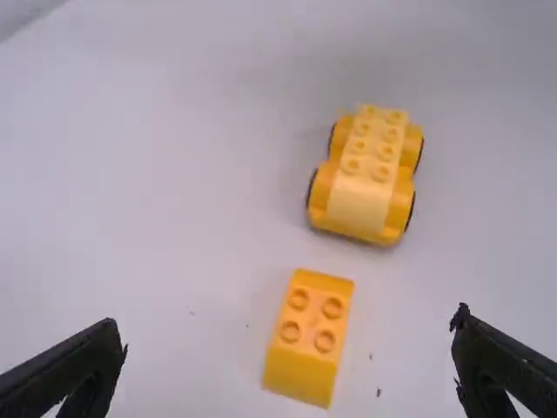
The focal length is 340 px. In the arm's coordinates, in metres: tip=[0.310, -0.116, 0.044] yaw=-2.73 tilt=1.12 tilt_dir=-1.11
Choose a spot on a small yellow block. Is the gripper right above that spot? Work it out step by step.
Small yellow block: at (309, 335)
Where the gripper would land: (303, 384)
Error right in the picture ≈ 0.004 m
Error up in the picture ≈ 0.018 m
Picture right, in the arm's axes = (cos(yaw), sin(yaw)) = (cos(-2.73), sin(-2.73)) = (-0.916, -0.400)
Picture up, in the arm's axes = (-sin(yaw), cos(yaw)) = (0.400, -0.916)
Move = error right · picture right + error up · picture up = 0.004 · (-0.916, -0.400) + 0.018 · (0.400, -0.916) = (0.004, -0.018) m
Target = tip + move = (0.310, -0.116) + (0.004, -0.018) = (0.314, -0.134) m
Length of the move = √(0.004² + (-0.018)²) = 0.018 m
Lined up (within 0.02 m)? 0.018 < 0.02, so yes
